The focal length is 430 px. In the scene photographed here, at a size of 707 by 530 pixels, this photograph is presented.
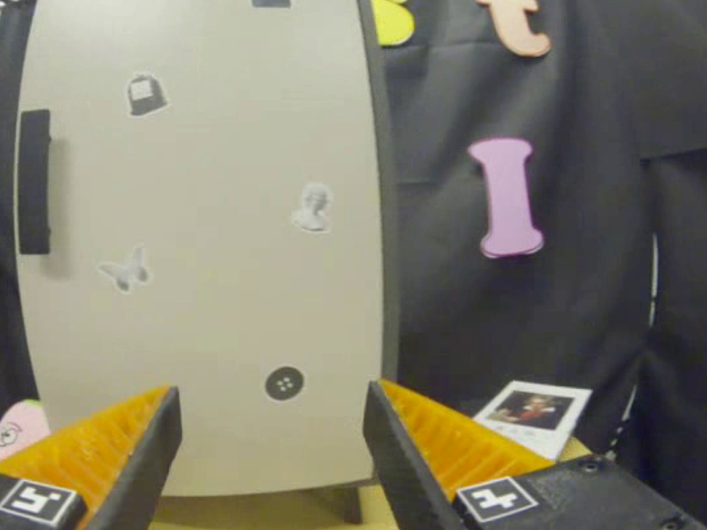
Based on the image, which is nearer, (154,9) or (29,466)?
(29,466)

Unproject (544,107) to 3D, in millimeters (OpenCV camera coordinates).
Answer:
(534, -450, 983)

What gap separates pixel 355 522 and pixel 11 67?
5.227ft

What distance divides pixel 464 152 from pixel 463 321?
496 mm

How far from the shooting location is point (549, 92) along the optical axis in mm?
976

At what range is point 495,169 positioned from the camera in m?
1.032

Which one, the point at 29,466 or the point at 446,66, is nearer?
the point at 29,466

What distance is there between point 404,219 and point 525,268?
360 mm

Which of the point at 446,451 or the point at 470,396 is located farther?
the point at 470,396

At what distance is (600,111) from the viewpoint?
934 millimetres

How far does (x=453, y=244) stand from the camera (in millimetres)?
1072

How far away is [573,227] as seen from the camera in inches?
40.61

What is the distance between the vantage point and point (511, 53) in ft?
3.251

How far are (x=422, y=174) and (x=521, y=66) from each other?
47.0 cm

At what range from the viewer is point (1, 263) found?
0.923 m

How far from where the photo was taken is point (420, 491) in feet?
0.300

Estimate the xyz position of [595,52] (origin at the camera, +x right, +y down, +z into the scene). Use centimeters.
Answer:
(72.6, -62.9, 90.6)
